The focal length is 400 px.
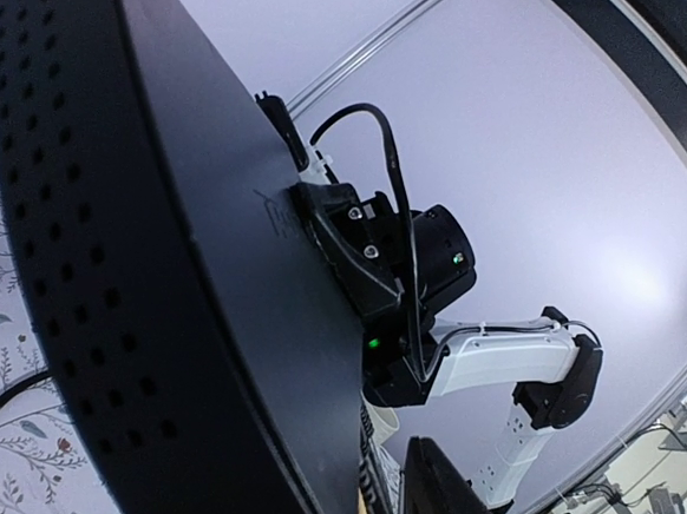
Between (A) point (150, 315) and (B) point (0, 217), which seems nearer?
(A) point (150, 315)

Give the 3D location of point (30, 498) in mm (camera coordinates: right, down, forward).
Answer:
(-200, 156, 171)

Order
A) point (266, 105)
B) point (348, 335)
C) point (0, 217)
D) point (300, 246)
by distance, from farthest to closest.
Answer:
point (0, 217) → point (266, 105) → point (348, 335) → point (300, 246)

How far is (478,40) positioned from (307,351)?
908 mm

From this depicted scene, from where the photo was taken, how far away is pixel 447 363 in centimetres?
32.3

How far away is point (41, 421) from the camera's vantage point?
0.22 m

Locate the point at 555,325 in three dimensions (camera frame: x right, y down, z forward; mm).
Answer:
(232, 76, 395)

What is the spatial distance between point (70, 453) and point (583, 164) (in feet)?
3.08

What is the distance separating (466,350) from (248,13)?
0.51 m

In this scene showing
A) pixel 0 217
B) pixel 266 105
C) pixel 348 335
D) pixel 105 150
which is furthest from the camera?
pixel 0 217

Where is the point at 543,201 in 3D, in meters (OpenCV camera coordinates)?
(0.410, -0.114, 0.752)

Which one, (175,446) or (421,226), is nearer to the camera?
(175,446)

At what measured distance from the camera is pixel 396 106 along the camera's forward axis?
2.605 ft

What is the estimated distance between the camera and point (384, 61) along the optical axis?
2.612 ft

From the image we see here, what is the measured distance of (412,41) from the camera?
78.6 cm

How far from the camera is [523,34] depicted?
75.0 cm

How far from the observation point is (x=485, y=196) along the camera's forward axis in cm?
77.0

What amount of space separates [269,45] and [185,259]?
649 mm

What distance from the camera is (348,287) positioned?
0.554 ft

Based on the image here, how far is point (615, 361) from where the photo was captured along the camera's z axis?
71.4 centimetres

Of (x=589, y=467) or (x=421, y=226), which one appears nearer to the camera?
(x=421, y=226)

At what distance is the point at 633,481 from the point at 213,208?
108.7 cm

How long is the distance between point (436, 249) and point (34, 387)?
32.5 centimetres
